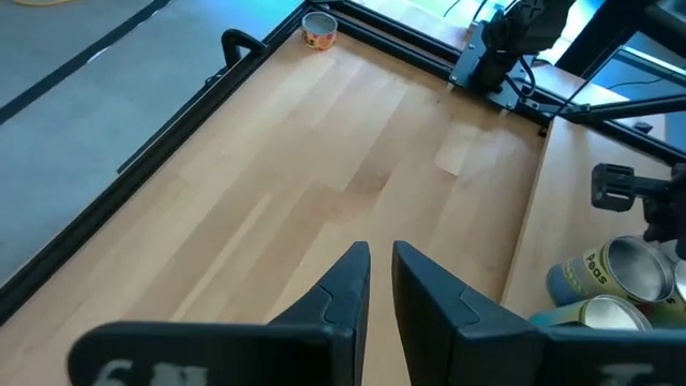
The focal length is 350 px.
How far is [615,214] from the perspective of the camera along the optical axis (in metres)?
0.497

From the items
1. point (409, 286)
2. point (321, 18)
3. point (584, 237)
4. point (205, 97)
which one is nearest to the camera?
point (409, 286)

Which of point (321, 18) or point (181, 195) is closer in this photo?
point (181, 195)

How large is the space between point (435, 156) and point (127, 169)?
452 mm

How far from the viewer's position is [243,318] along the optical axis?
0.410 m

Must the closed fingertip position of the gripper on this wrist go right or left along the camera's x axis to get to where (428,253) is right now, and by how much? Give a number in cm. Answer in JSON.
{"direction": "right", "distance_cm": 10.3}

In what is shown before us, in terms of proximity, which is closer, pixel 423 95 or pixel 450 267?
pixel 450 267

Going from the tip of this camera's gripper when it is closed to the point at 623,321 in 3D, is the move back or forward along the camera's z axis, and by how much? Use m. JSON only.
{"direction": "forward", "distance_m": 0.211}

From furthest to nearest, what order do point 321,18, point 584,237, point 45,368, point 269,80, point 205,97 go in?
point 321,18, point 269,80, point 205,97, point 584,237, point 45,368

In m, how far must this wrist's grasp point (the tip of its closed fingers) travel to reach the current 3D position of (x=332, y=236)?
0.367

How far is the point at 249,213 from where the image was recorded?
47.4cm

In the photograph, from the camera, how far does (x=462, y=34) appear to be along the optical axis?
27.53 inches

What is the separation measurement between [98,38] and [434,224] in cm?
202.7

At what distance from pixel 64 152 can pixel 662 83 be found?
197.3 cm

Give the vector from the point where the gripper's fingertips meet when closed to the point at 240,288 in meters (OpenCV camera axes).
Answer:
(-0.140, 0.094, 0.316)

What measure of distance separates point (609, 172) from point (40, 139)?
1.886m

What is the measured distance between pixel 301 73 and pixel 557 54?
700mm

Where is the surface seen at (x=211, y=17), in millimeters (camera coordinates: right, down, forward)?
(-749, -996, 1916)

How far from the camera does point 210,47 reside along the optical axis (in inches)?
70.88

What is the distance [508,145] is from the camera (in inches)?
23.32

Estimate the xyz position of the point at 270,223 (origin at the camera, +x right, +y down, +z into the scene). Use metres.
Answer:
(-0.102, 0.037, 0.471)

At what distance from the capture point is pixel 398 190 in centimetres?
52.2

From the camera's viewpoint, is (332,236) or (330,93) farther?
(330,93)

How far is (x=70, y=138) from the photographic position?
1437mm

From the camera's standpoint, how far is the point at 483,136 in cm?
59.5

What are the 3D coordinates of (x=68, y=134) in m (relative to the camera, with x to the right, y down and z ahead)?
(-1.173, -0.262, 1.448)

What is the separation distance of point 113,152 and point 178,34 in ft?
2.557
